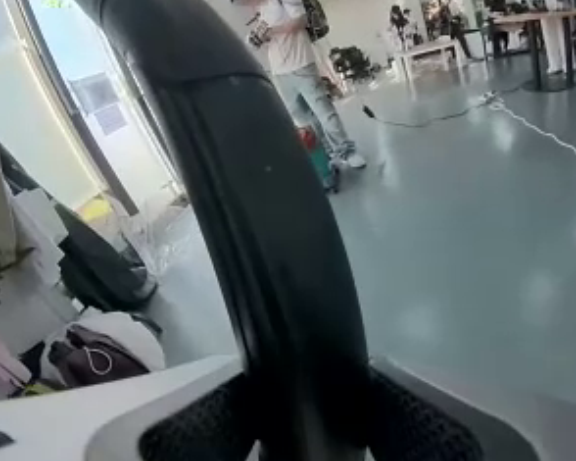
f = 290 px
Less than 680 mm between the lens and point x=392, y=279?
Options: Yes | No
No
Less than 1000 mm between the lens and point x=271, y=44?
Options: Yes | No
No
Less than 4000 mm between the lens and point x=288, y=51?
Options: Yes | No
Yes
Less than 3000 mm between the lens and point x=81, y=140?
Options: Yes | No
Yes
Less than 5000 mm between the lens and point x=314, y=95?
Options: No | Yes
Yes
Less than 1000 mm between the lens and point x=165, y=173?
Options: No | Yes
No
